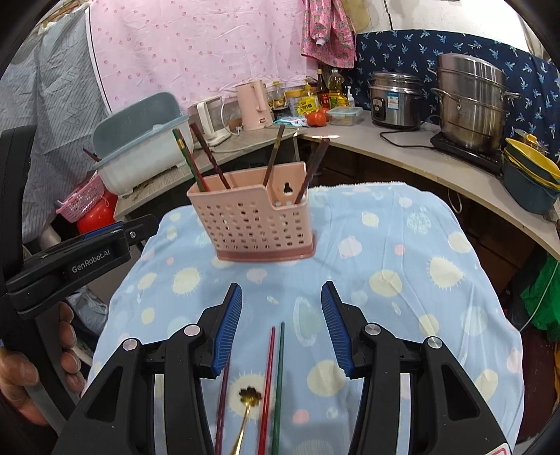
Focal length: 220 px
What's the distance to pixel (191,336) from the camera position? Depth: 7.2 centimeters.
Is pixel (333,149) more in the foreground than pixel (463,263)? (yes/no) no
How far into the scene is pixel (341,132), counting from the camera? I'd estimate 80.9 centimeters.
Pixel (343,316) and pixel (191,336): distance? Around 6.4 centimeters, point to point.
Using depth, how far is pixel (360,267) from pixel (341,132)? About 69.1 centimeters, straight-line.
